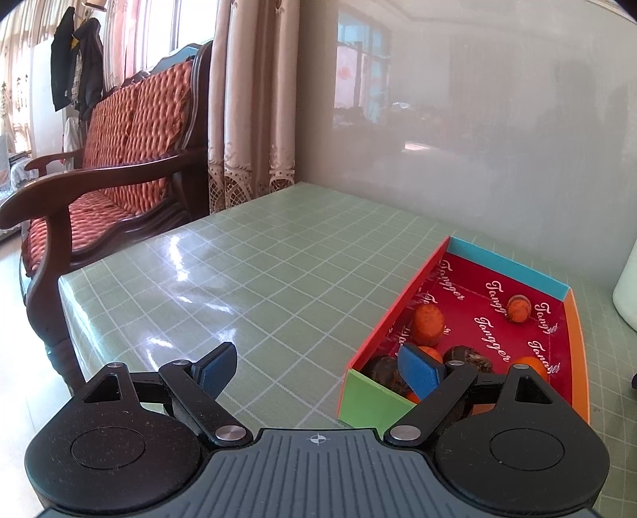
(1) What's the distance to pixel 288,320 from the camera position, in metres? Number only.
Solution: 0.271
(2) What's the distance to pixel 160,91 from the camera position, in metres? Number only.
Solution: 0.718
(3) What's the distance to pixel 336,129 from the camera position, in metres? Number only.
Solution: 0.598
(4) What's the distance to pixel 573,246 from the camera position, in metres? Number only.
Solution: 0.387
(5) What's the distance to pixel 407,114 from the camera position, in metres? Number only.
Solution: 0.496
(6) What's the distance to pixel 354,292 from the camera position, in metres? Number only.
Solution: 0.314
